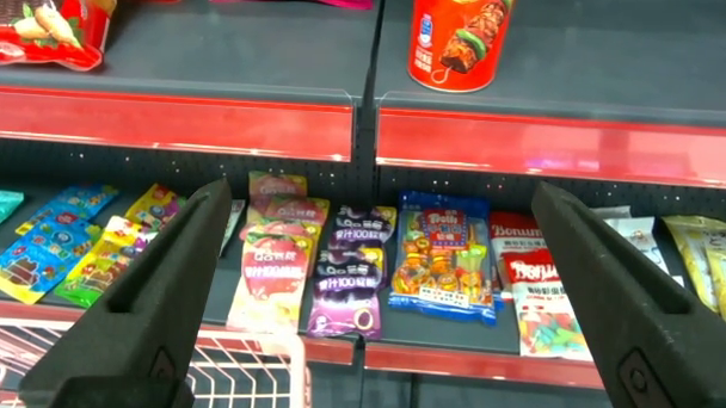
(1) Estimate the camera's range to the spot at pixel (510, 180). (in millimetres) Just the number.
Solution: 727
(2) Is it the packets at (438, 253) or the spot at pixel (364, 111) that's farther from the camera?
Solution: packets at (438, 253)
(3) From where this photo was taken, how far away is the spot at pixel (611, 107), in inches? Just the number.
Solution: 10.6
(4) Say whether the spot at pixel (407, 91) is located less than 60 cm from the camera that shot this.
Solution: Yes
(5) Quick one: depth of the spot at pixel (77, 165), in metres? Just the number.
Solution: 0.810
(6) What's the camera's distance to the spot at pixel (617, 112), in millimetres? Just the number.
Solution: 266
